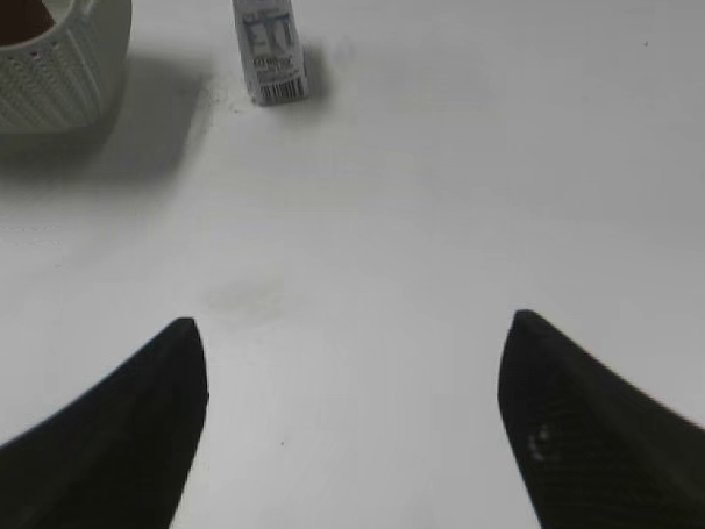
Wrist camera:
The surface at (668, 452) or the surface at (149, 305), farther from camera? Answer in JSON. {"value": "surface at (149, 305)"}
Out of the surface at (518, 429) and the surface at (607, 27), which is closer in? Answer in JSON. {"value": "surface at (518, 429)"}
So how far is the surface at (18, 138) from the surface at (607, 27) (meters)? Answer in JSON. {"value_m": 0.494}
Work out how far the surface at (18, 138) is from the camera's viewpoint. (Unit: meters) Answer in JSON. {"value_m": 0.444}
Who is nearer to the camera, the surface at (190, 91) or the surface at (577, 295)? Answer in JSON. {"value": "surface at (577, 295)"}
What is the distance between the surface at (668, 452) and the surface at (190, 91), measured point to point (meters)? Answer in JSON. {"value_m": 0.462}
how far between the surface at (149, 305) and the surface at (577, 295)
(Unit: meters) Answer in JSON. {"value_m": 0.268}
